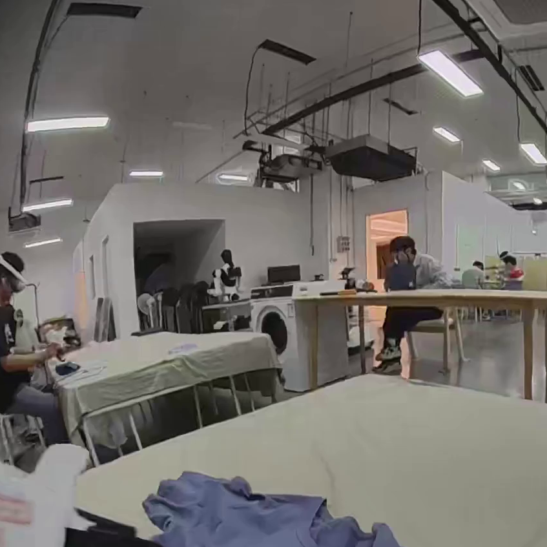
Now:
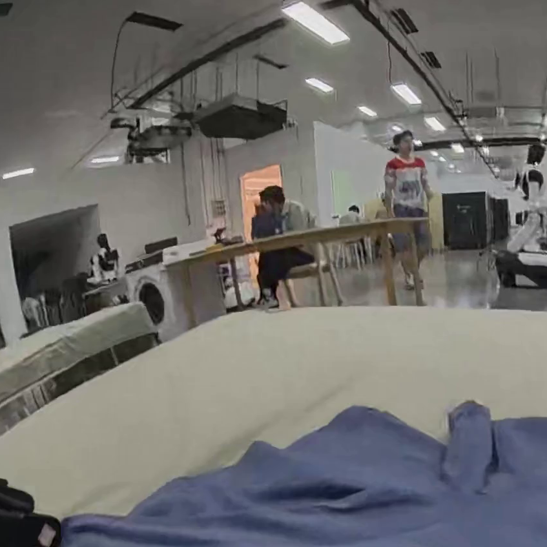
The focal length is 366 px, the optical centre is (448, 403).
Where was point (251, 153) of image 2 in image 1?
[379, 195]
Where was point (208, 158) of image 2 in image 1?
[337, 194]
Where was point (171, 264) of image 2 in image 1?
[300, 300]
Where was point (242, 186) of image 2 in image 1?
[368, 226]
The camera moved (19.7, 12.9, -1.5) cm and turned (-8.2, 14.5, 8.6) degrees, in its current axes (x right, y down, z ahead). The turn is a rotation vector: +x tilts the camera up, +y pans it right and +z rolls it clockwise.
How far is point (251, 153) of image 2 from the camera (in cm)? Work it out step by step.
Match in image 1: (379, 195)
Lens distortion: too large to triangulate
Depth ≈ 563.8 cm
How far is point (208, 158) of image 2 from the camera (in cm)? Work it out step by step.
Match in image 1: (337, 194)
Lens distortion: too large to triangulate
Depth ≈ 536.4 cm
